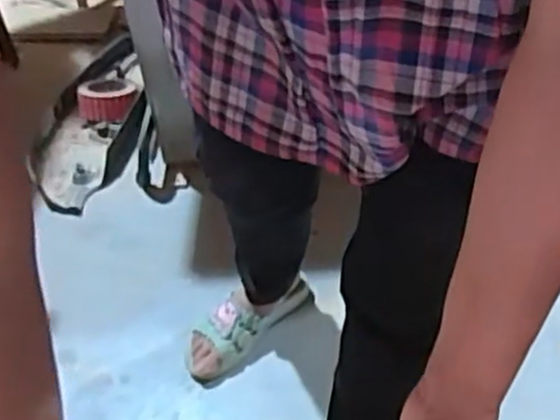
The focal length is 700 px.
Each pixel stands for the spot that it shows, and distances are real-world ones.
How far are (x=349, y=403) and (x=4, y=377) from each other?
66.6 cm

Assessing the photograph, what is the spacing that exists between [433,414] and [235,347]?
0.754 meters

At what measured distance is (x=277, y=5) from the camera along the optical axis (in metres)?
0.460

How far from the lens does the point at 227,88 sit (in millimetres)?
603

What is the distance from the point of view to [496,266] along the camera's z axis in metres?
0.352

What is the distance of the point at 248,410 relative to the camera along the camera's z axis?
1099 mm

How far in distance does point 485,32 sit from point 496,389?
0.215 metres

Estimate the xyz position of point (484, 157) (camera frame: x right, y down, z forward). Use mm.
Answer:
(112, -29, 366)

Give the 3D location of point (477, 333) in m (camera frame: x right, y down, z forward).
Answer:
(0.107, 0.067, 0.368)

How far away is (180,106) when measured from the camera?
1344 mm

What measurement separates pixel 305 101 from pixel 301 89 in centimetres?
1.3

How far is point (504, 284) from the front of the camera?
35.2 cm

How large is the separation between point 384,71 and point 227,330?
0.745m

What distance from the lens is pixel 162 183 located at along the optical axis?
1451mm

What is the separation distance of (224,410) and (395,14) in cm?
80.7

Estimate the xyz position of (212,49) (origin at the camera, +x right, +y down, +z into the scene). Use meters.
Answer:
(-0.049, -0.128, 0.580)

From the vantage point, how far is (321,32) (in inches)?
18.39

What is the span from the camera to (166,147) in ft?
4.656
